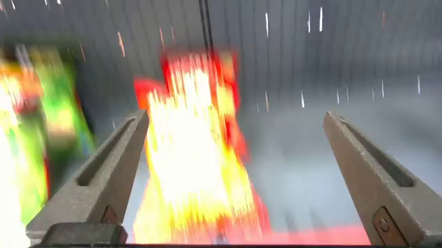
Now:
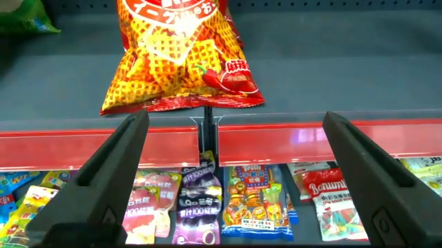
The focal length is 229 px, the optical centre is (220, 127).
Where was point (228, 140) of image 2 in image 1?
out of view
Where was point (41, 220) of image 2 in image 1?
on the gripper
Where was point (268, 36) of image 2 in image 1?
[269, 137]
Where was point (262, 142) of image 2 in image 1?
out of view
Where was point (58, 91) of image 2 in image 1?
hidden
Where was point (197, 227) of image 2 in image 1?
out of view
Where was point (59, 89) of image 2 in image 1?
hidden
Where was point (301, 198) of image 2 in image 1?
out of view
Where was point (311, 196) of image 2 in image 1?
out of view
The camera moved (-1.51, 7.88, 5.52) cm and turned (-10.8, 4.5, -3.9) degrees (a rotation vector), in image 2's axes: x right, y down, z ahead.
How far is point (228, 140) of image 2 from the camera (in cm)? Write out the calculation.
Match in image 1: out of view, so can't triangulate
Estimated depth ≈ 19.9 cm
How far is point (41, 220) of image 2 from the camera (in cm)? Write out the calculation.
Match in image 1: it moves with the camera, so can't triangulate
Estimated depth ≈ 6.4 cm
